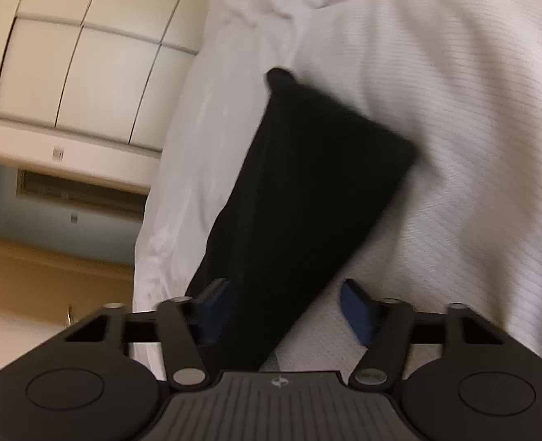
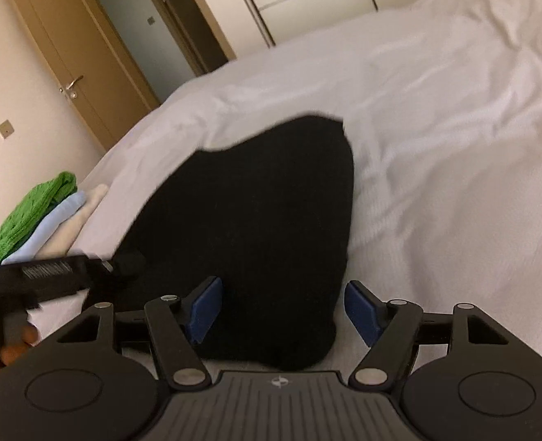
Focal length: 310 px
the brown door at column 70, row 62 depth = 4.9 ft
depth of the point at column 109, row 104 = 5.9 ft
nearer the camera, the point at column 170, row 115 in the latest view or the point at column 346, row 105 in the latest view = the point at column 346, row 105 in the latest view
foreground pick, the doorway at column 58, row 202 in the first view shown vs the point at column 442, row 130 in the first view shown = the point at column 442, row 130 in the first view shown
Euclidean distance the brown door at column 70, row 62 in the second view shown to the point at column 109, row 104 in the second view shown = 1.4 ft
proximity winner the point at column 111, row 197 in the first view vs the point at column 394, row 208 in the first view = the point at column 394, row 208 in the first view
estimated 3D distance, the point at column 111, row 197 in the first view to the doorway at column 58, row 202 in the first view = 2.2 ft
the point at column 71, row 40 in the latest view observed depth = 4.8 ft
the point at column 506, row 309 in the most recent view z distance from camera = 0.4 ft
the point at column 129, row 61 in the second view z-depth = 6.6 ft
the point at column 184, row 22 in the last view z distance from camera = 9.3 ft
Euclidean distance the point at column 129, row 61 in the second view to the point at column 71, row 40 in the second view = 1.9 ft
